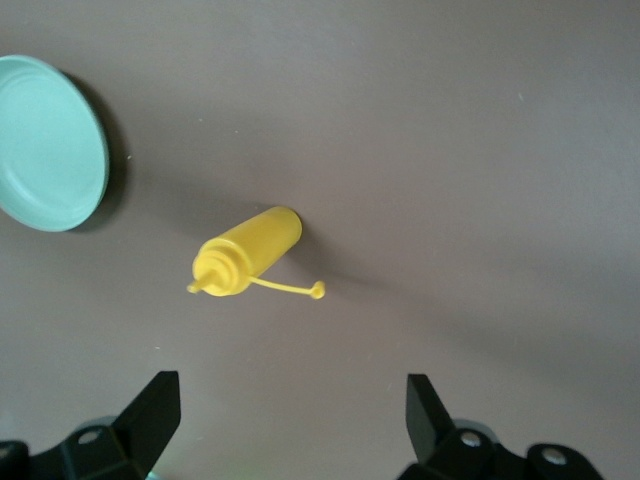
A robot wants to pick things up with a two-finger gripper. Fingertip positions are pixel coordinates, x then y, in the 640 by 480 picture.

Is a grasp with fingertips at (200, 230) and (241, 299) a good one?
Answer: Yes

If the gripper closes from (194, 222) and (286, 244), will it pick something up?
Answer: No

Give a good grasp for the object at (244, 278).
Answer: [[193, 253], [283, 271]]

